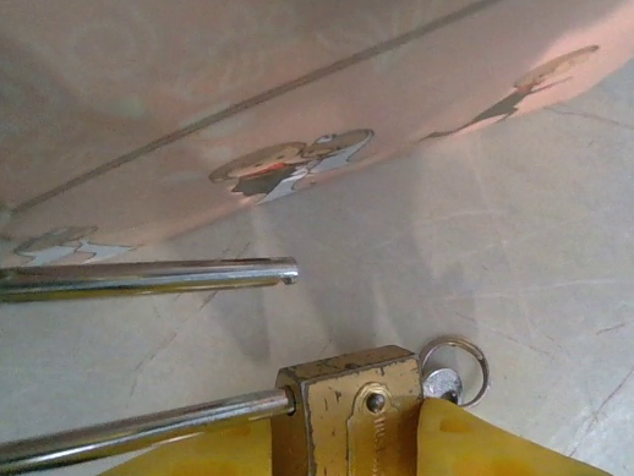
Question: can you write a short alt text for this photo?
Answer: an open, worn padlock held between yellow gripper fingers, near a pink surface with cartoon figures on it.

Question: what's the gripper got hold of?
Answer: a brass padlock

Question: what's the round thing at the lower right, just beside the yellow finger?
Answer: it's a metal key ring.

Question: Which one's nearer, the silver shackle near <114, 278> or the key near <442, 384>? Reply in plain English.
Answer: The silver shackle is closer to the camera.

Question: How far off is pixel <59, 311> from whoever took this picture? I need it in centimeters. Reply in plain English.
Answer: The camera is 10.2 cm from pixel <59, 311>.

